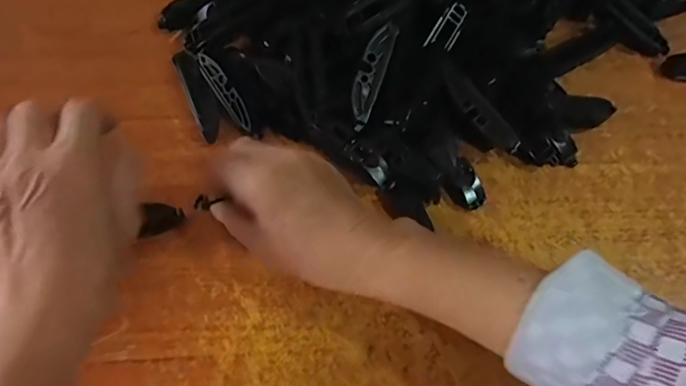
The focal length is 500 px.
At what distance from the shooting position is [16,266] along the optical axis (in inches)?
9.65

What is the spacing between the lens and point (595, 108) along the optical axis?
382 millimetres

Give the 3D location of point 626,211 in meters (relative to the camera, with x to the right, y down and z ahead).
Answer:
(0.212, 0.014, 0.372)

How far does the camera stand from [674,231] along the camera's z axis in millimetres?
366

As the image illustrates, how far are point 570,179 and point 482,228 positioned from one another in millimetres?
82

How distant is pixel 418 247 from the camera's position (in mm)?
273

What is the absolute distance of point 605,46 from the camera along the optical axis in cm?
42.2

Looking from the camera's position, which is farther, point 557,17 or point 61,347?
point 557,17

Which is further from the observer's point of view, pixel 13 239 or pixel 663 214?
pixel 663 214

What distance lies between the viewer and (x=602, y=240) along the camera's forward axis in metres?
0.36

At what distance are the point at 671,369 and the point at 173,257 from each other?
29.8cm

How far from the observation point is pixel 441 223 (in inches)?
14.46

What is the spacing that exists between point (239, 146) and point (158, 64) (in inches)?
5.41

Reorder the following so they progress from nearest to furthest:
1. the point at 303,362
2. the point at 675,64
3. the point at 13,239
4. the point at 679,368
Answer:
the point at 679,368, the point at 13,239, the point at 303,362, the point at 675,64

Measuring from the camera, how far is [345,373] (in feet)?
1.08

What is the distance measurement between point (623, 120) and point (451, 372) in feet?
0.80

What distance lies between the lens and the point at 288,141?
0.38 meters

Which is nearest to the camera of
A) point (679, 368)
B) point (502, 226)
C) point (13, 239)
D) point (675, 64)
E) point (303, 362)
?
point (679, 368)

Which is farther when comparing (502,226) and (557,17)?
(557,17)

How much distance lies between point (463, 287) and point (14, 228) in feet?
0.76

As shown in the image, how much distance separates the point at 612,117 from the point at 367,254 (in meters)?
0.25

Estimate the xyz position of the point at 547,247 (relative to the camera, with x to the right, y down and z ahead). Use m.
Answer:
(0.148, 0.040, 0.359)

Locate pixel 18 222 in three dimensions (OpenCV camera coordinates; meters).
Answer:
(-0.164, 0.015, 0.251)
